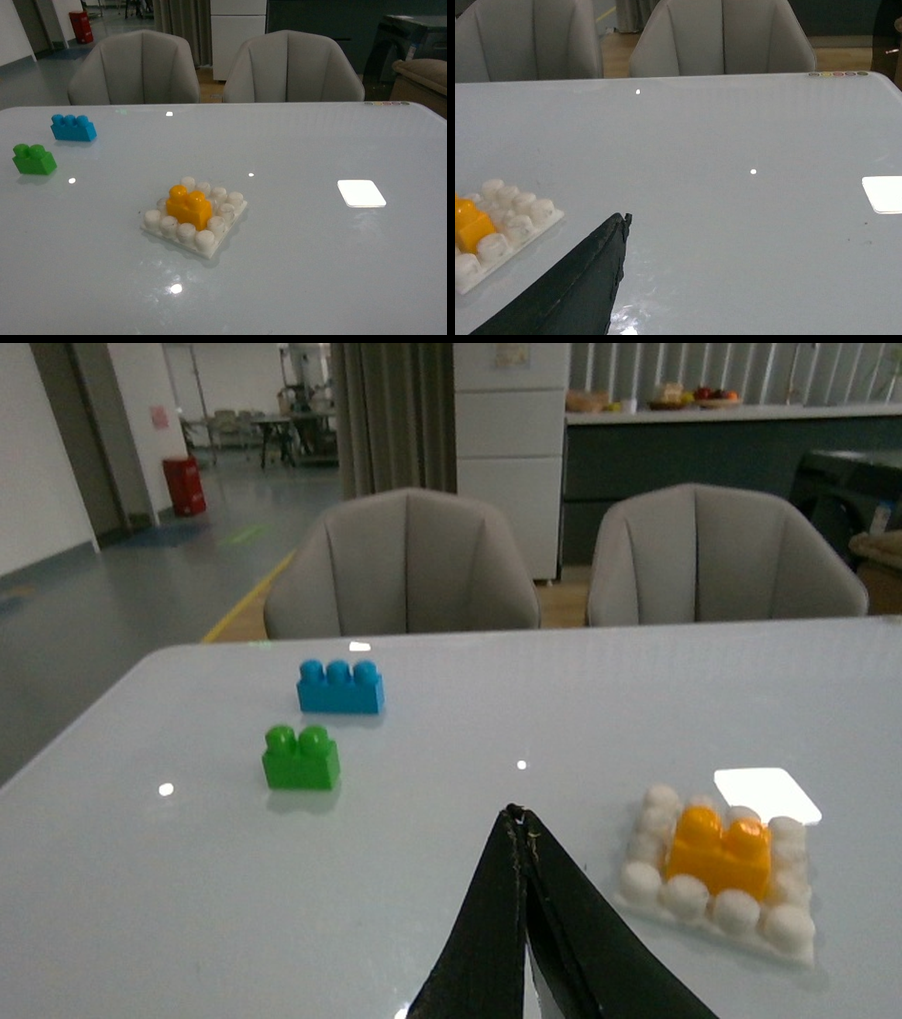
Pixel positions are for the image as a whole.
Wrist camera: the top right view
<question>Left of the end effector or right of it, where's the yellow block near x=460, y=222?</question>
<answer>Left.</answer>
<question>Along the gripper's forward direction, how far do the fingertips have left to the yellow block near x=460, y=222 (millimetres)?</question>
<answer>221 millimetres.</answer>
